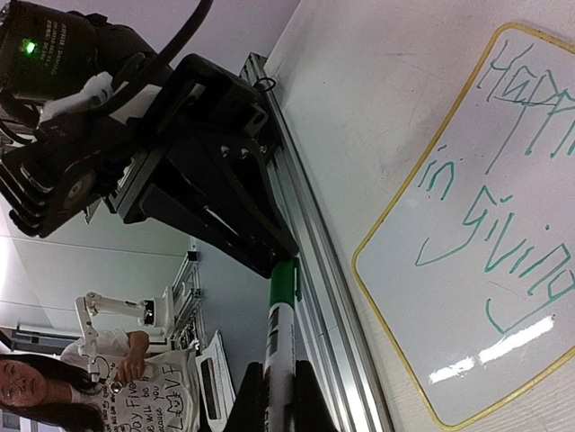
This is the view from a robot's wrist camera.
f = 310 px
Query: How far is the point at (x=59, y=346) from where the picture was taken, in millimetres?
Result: around 2993 mm
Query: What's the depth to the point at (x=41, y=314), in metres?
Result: around 2.339 m
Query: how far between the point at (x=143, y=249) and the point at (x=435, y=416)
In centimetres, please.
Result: around 182.7 cm
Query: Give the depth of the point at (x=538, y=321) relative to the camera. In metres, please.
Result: around 0.155 m
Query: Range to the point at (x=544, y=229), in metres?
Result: around 0.162 m
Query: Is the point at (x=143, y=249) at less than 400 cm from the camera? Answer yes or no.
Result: yes
